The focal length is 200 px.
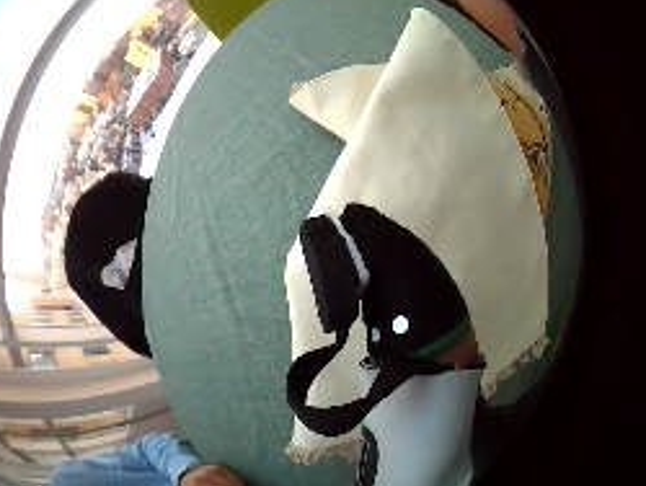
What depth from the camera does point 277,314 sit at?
0.169m

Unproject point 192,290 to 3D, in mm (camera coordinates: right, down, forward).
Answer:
(-148, 62, 200)

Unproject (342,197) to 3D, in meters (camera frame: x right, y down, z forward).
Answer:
(0.011, -0.024, 0.113)

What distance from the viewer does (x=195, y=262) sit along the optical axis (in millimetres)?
202

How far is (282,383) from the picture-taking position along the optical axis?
0.528ft

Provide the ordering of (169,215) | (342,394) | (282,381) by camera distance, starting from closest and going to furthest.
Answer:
(342,394), (282,381), (169,215)

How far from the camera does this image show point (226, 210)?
0.633 feet

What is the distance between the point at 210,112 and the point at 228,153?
94 millimetres

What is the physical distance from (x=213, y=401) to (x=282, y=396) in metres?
0.104

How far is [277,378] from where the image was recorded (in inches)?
6.41

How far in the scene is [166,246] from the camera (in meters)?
0.220

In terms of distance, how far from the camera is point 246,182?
0.188 meters

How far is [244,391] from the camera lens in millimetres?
171

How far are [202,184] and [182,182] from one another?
5.0cm

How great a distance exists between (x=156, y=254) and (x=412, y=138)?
0.329 metres

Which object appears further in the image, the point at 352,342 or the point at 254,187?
the point at 254,187

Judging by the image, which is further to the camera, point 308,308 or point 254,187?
point 254,187

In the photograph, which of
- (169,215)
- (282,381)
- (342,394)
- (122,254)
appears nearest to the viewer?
(342,394)

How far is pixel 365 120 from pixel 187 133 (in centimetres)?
27.2

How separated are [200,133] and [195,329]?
0.268 meters

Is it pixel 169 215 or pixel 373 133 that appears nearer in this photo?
pixel 373 133

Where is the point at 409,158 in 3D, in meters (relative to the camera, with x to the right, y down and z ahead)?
(0.048, -0.041, 0.101)

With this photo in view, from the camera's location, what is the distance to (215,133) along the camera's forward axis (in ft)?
0.679
